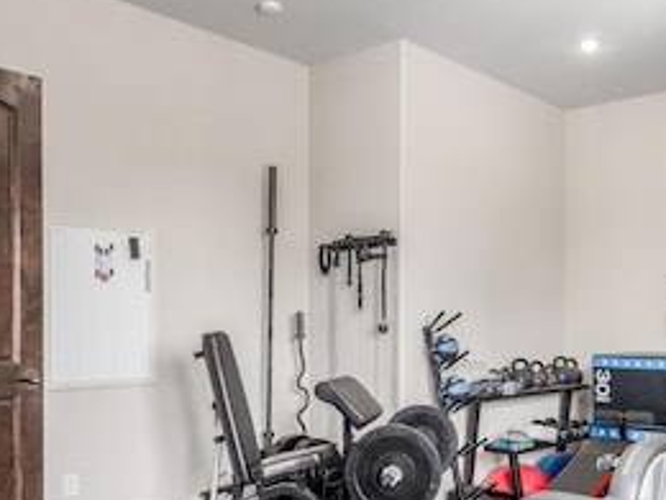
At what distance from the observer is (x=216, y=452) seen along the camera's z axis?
4.90 meters

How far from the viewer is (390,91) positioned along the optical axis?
16.6 feet

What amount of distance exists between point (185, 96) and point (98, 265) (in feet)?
3.96

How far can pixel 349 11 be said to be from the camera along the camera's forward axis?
15.3 feet

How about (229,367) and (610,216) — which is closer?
(229,367)

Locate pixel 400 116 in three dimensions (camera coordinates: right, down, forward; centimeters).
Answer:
(47, -86, 498)

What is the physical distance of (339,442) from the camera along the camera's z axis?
4999 mm

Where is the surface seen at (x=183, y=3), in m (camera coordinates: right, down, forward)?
(-0.80, -1.40, 4.83)

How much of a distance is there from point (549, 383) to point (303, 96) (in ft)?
8.98

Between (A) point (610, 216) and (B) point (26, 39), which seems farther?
(A) point (610, 216)

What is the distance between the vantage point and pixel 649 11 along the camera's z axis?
419cm

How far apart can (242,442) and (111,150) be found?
1.85 m

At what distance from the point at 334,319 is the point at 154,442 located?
4.46 ft

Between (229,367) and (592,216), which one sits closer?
(229,367)

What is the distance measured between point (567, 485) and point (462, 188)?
7.78 ft

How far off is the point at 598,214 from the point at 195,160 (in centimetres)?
311

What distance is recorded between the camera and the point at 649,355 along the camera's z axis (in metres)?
4.89

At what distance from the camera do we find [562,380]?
5.32 m

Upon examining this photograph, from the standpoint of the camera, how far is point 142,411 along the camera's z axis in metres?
4.75

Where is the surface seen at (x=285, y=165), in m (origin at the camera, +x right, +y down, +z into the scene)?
(-0.28, -0.58, 5.54)

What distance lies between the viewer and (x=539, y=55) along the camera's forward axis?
5048 millimetres
